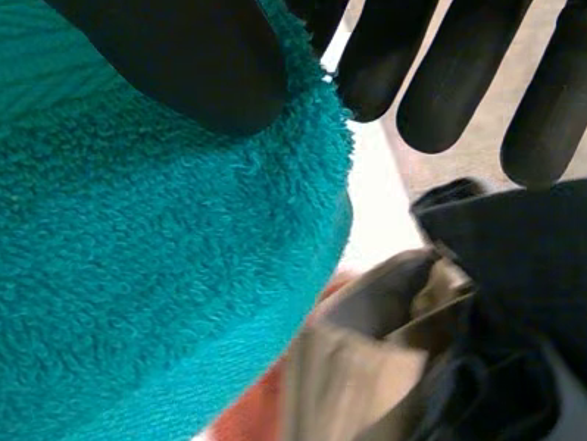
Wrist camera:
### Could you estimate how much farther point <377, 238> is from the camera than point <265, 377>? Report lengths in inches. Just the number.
9.5

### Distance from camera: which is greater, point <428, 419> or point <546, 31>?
point <546, 31>

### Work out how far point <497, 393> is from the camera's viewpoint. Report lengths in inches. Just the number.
6.6

